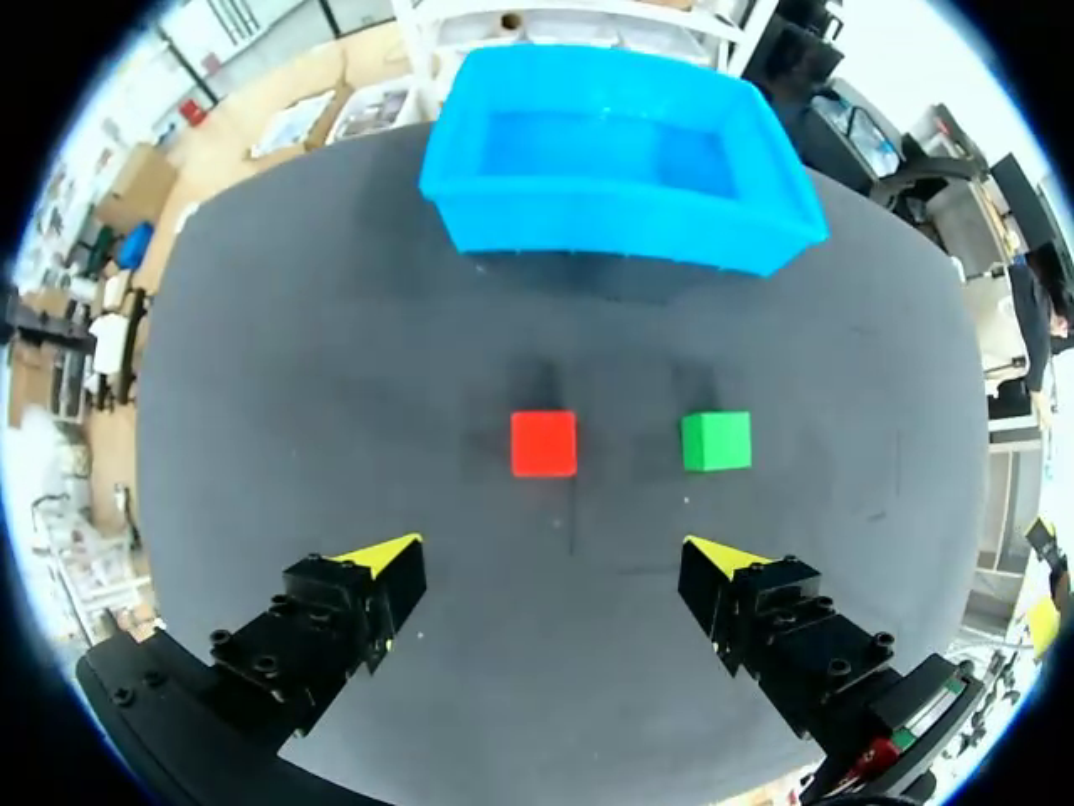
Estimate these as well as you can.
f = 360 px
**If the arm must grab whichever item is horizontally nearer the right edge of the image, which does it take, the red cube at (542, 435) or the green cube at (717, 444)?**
the green cube

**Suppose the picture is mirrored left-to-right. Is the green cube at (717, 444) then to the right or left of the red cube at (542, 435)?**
left

